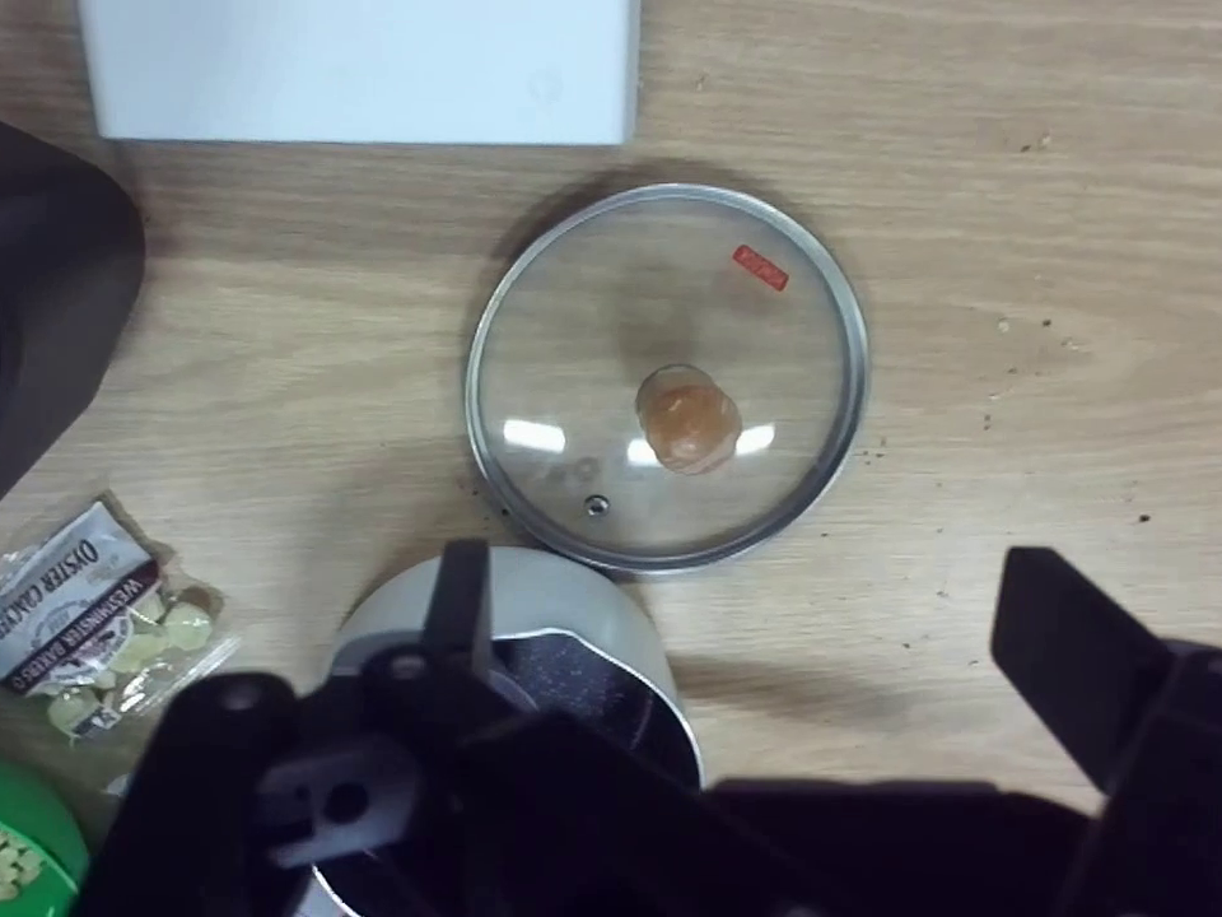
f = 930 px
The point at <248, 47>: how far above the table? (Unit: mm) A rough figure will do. It's 59 mm up.
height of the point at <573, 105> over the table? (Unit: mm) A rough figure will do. Its height is 58 mm.
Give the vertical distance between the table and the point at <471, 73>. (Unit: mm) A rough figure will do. Its height is 58 mm.
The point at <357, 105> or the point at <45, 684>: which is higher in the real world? It's the point at <357, 105>.
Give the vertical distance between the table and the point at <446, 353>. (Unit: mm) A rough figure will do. Its height is 0 mm.
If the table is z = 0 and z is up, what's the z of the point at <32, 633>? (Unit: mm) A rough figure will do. It's 16 mm up.
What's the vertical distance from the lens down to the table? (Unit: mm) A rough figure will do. It's 380 mm up.
